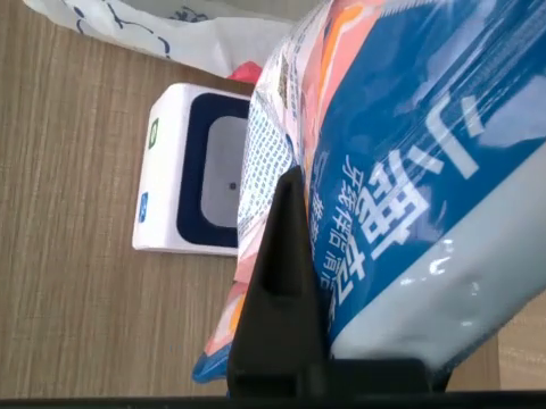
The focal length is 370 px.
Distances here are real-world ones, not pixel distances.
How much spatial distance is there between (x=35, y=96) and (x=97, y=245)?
0.095 metres

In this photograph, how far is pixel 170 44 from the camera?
0.190 metres

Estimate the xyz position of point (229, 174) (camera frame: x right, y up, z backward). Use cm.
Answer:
(-2.3, 1.7, -20.5)

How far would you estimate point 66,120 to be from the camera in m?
0.226

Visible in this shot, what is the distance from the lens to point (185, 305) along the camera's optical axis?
246mm

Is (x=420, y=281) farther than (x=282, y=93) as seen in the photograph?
No

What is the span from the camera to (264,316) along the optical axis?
71mm

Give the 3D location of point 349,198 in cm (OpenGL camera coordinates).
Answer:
(1.4, 0.1, -6.7)

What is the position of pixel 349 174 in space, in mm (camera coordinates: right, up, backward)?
(14, 6, -68)

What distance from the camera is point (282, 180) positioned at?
98mm

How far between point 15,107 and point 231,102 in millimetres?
125

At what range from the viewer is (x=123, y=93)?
0.241m

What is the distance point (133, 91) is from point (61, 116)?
0.046 meters

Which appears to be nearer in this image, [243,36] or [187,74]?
[243,36]

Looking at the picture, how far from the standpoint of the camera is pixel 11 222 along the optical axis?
0.686ft

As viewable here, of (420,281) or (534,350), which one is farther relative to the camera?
(534,350)

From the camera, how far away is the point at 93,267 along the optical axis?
0.225 meters

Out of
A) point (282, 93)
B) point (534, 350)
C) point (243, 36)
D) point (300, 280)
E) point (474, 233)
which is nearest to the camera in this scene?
point (474, 233)

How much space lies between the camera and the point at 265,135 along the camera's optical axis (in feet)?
0.423

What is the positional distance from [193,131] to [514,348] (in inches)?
14.82

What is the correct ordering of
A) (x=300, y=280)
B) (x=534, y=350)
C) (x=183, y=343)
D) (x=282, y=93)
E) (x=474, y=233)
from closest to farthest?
1. (x=474, y=233)
2. (x=300, y=280)
3. (x=282, y=93)
4. (x=183, y=343)
5. (x=534, y=350)

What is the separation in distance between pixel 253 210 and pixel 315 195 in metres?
0.054

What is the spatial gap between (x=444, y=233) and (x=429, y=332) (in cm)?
1.6
